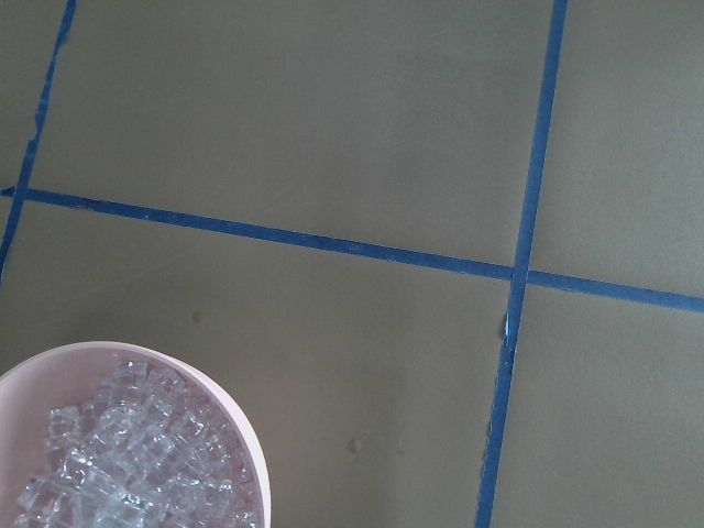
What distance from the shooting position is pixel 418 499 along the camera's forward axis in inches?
14.13

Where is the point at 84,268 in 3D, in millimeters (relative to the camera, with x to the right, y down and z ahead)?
(-215, 5, 406)

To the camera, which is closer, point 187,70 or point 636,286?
point 636,286

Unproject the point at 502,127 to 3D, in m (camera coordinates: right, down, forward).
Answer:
(0.113, -0.103, 0.387)

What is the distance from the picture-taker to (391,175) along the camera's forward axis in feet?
1.282

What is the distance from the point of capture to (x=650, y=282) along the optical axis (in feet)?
1.189

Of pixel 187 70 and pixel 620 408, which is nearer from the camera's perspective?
pixel 620 408

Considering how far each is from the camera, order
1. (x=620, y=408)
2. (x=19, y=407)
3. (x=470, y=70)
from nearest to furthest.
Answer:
(x=19, y=407), (x=620, y=408), (x=470, y=70)

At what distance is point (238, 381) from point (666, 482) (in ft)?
1.011

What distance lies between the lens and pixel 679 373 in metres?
0.353

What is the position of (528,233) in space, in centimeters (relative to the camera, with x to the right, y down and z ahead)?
(12.9, -2.1, 37.5)

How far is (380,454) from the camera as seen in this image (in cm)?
36.6

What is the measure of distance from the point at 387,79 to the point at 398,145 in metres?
0.055

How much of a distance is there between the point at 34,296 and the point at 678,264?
0.490 metres

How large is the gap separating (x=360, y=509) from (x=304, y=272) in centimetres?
17.6

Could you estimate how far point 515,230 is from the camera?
1.234 feet

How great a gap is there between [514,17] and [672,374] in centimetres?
29.0

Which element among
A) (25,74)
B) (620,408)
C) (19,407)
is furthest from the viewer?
(25,74)

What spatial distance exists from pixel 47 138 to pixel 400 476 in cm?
39.2

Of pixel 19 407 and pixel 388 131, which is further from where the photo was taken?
pixel 388 131

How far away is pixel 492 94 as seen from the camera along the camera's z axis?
1.284ft

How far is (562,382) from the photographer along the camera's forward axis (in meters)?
0.360

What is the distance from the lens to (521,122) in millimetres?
386
